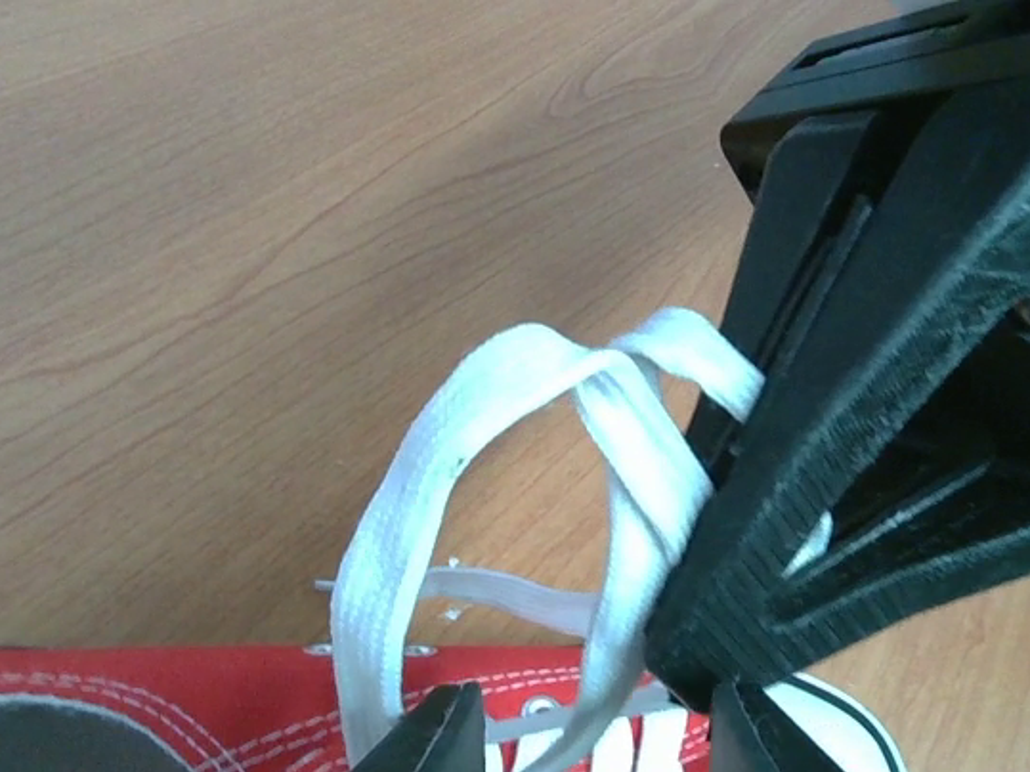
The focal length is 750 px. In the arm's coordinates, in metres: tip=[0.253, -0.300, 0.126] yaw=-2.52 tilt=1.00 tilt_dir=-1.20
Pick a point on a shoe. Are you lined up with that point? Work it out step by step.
Shoe: pixel (150, 769)
Going straight down, the gripper lands at: (588, 737)
Error right in the picture ≈ -0.064 m
Error up in the picture ≈ 0.004 m
Picture right, in the arm's axes = (cos(yaw), sin(yaw)) = (cos(-2.52), sin(-2.52)) = (-0.813, -0.582)
Picture up, in the arm's axes = (-sin(yaw), cos(yaw)) = (0.582, -0.813)
Move = error right · picture right + error up · picture up = -0.064 · (-0.813, -0.582) + 0.004 · (0.582, -0.813) = (0.054, 0.034) m
Target = tip + move = (0.253, -0.300) + (0.054, 0.034) = (0.307, -0.266) m
Distance to move = √(0.054² + 0.034²) = 0.064 m
Lined up (within 0.02 m)? 0.064 ≥ 0.02, so no
